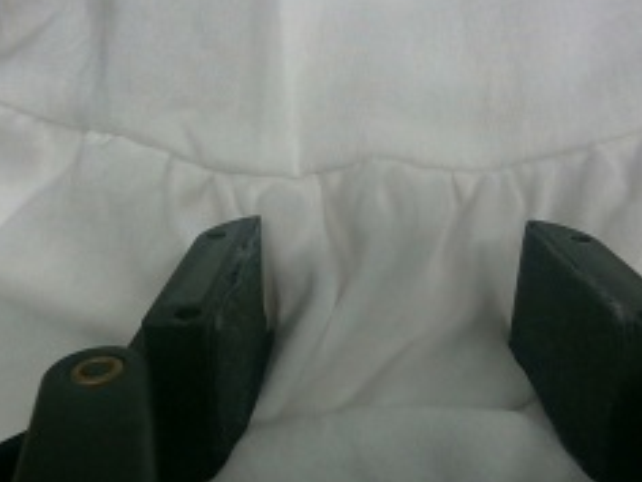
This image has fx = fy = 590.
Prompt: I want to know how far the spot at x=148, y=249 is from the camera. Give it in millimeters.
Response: Roughly 103 mm.

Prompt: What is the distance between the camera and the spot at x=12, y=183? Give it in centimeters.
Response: Roughly 11.2 cm.

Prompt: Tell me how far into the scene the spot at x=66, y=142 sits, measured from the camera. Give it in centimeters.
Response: Roughly 11.8 cm.

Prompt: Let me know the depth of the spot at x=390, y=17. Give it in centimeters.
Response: Roughly 13.4 cm.

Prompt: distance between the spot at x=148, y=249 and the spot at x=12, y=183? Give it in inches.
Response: Roughly 1.3 in.

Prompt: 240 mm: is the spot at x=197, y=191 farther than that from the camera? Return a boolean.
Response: False

